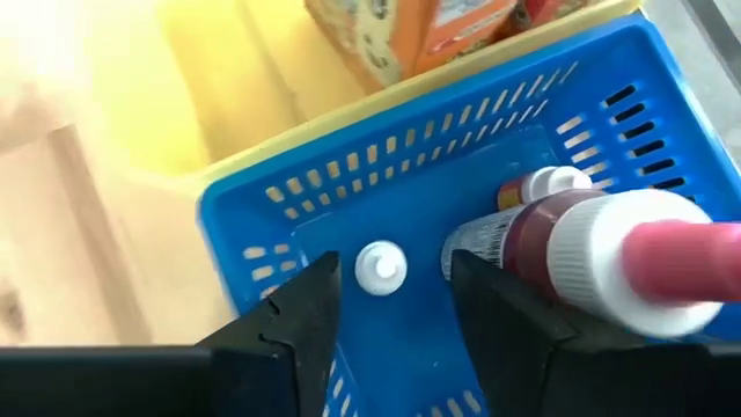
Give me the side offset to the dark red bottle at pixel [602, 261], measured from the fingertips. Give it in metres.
Right: 0.031 m
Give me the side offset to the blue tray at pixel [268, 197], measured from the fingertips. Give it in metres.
Left: 0.042 m
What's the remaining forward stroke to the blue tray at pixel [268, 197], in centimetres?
1.7 cm
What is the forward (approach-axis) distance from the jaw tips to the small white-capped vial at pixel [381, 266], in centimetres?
1.1 cm
